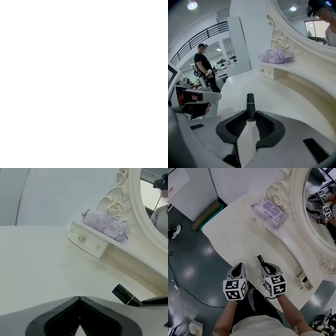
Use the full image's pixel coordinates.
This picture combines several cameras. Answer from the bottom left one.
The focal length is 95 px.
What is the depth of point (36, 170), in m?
0.643
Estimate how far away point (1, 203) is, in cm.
69.0
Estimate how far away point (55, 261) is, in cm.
23.7
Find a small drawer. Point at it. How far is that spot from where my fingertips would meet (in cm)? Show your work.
Where the fingertips would meet: pixel (85, 294), depth ≈ 11.0 cm
Small drawer: pixel (87, 242), depth ≈ 34.2 cm
Forward = object depth - fingertip depth = 34.2 - 11.0 = 23.2 cm
Right of the fingertips ≈ 2.4 cm
Down from the fingertips ≈ -8.4 cm
Distance = sqrt(forward^2 + right^2 + down^2) = sqrt(23.2^2 + 2.4^2 + (-8.4)^2) = 24.8 cm
